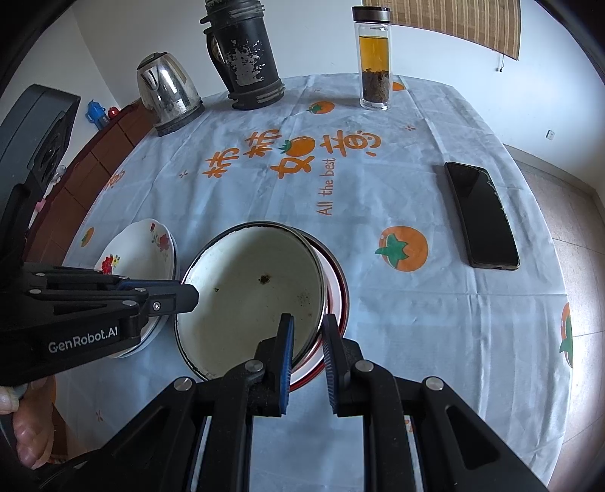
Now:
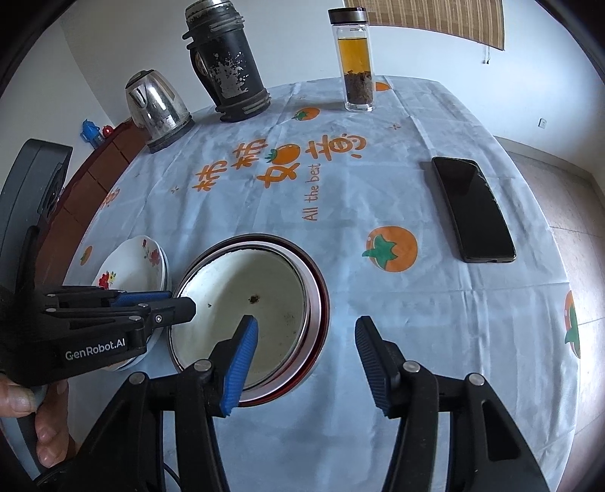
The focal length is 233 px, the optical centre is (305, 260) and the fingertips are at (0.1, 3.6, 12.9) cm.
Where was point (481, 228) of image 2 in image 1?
[488, 235]
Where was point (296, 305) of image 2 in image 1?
[311, 286]
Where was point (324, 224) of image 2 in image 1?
[338, 219]
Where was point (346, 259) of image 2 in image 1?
[359, 255]
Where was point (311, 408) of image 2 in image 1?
[318, 401]
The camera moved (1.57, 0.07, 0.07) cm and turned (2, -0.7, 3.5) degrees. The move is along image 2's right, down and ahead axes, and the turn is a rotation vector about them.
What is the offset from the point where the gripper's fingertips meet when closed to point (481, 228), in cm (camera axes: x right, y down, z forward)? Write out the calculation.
Same point in image 1: (488, 235)
Lens distortion: too large to triangulate
Depth ≈ 19.7 cm
Right of the camera ≈ 19.2 cm
Down from the camera ≈ -3.4 cm
Offset = (right, down, depth) - fingertips = (19.2, -3.4, 19.7) - (0.1, 3.6, 12.9) = (19.1, -7.0, 6.8) cm
Is that point where the fingertips would close? no
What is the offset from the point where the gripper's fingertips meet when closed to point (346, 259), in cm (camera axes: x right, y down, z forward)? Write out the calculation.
Same point in image 1: (359, 255)
Lens distortion: small
With the camera's turn undone = (359, 255) rotated by (-2, 0.7, -3.5) degrees = (362, 260)
Parallax in x = 362 - 346 = 16 px
Pixels from centre = 362 - 305 = 57 px
Depth = (focal length * move right - pixels from centre * move ahead) / parallax = (233 * 1.57 - 57 * 0.07) / 16 = (365.81 - 3.99) / 16 = 361.82 / 16 = 22.6 cm
Right of the camera = (x - centre x) * depth / focal length = (346 - 305) * 22.6 / 233 = 4.0 cm
Down from the camera = (y - centre y) * depth / focal length = (259 - 260) * 22.6 / 233 = -0.1 cm
Offset = (right, down, depth) - fingertips = (4.0, -0.1, 22.6) - (0.1, 3.6, 12.9) = (3.9, -3.7, 9.7) cm
Is that point where the fingertips would close? no
